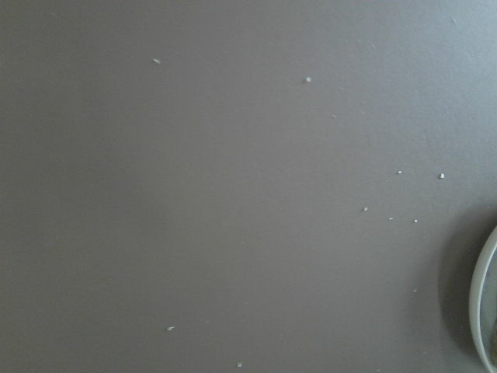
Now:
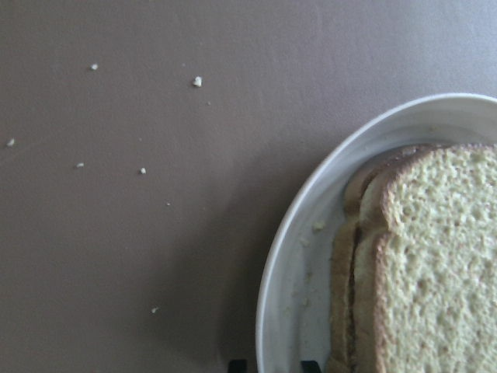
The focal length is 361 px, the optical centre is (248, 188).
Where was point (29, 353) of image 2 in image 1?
[349, 310]
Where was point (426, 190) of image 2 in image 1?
out of view
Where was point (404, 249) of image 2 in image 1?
out of view
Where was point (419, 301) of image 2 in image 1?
out of view
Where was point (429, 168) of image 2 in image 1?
out of view
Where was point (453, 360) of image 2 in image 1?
out of view
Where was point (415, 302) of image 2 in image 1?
out of view
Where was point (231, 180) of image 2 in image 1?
[442, 224]
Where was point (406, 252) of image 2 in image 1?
out of view
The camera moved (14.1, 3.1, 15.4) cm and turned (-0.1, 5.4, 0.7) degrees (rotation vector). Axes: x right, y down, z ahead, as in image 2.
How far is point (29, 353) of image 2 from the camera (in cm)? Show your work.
In image 1: (349, 310)
Lens distortion: small
With the camera's turn undone = (349, 310) rotated by (0.1, -5.4, -0.7) degrees = (315, 306)
Shift in x = 315 - 29 = 286 px
Pixels from centre = 315 - 248 = 67 px
Depth = (focal length * move right - pixels from centre * move ahead) / shift = (361 * 14.1 - 67 * 15.4) / 286 = (5090.1 - 1031.8) / 286 = 4058.3 / 286 = 14.2 cm
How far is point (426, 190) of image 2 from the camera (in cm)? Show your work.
In image 1: out of view, so can't triangulate
Depth ~ 14.2 cm
